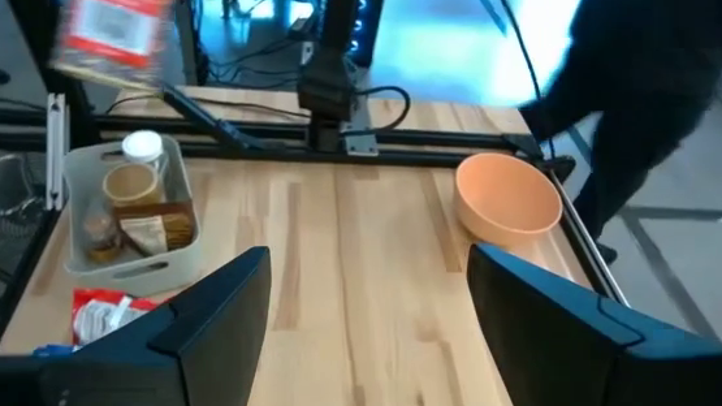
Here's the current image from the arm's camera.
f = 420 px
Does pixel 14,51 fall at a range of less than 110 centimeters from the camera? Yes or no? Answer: No
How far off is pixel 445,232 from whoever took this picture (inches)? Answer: 24.7 inches
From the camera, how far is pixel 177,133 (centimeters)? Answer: 66.1 centimeters
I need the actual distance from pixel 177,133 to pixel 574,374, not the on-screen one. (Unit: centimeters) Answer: 68.7 centimeters
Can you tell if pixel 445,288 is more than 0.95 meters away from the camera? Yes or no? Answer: No
